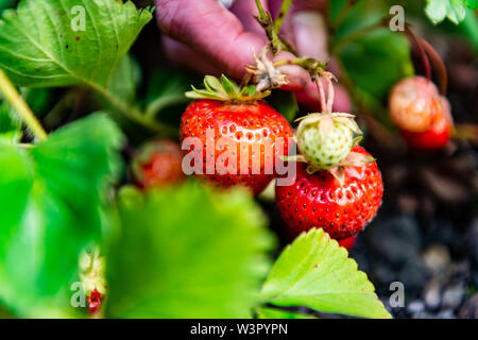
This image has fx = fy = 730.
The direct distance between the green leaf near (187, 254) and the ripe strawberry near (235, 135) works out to 72 millimeters.
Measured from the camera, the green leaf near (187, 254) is 169 millimeters away.
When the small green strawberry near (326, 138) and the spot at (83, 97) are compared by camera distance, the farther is the spot at (83, 97).
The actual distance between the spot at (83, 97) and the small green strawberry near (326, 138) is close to 130 millimeters.
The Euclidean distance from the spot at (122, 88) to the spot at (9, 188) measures 117 millimeters.
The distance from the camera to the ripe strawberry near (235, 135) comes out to 234 millimeters.
